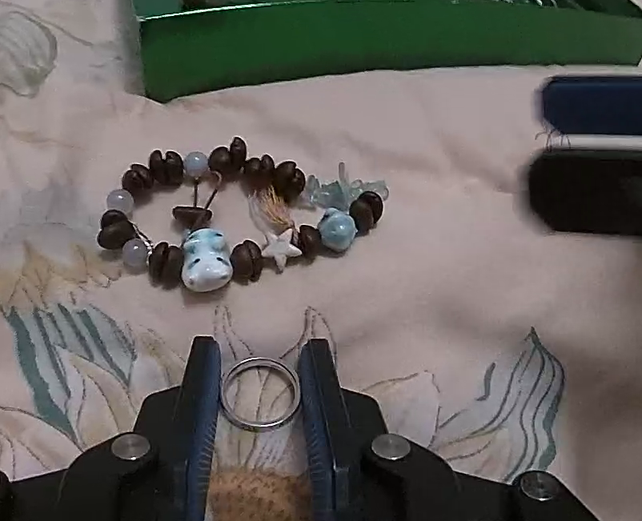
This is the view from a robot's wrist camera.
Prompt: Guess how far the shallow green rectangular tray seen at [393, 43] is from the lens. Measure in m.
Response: Approximately 0.181 metres.

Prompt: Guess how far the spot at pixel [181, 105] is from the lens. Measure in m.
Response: Approximately 0.159 metres.

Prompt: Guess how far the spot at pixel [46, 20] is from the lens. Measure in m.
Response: Approximately 0.178 metres.

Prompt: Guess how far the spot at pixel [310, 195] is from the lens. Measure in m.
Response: Approximately 0.143 metres.

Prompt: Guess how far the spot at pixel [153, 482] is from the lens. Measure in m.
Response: Approximately 0.071 metres.

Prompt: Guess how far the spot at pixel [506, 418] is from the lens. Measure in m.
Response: Approximately 0.114 metres.

